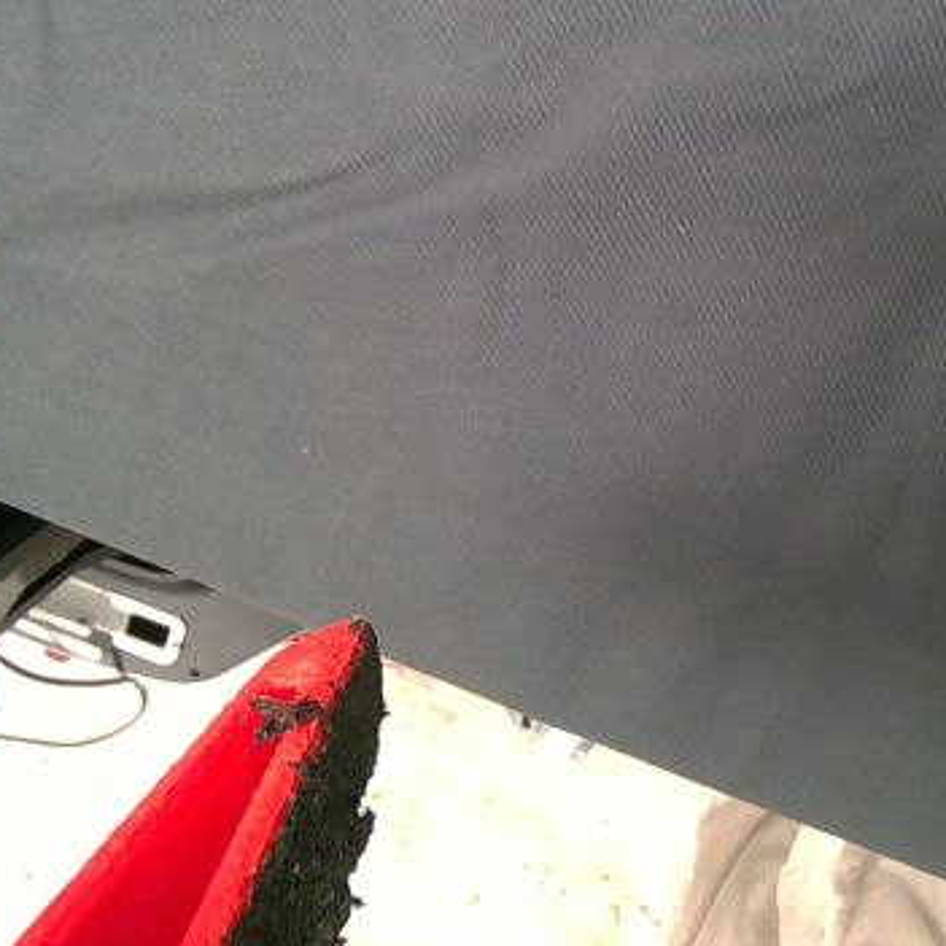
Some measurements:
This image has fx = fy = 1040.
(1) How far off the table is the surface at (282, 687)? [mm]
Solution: 104
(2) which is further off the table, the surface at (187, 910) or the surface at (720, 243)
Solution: surface at (187, 910)
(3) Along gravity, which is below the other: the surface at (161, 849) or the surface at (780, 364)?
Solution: surface at (780, 364)
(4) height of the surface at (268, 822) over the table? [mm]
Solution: 117
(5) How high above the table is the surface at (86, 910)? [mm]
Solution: 126
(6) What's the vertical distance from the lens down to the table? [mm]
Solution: 166
